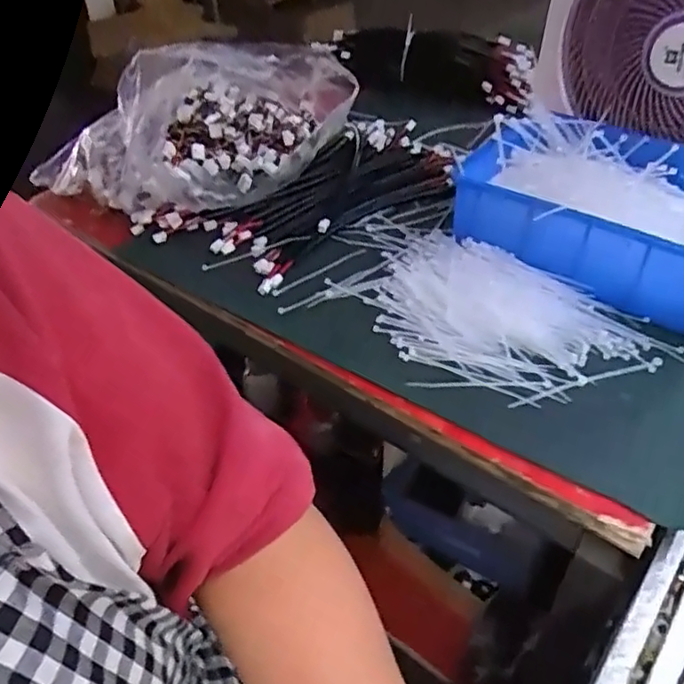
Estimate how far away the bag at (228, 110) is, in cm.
77.9
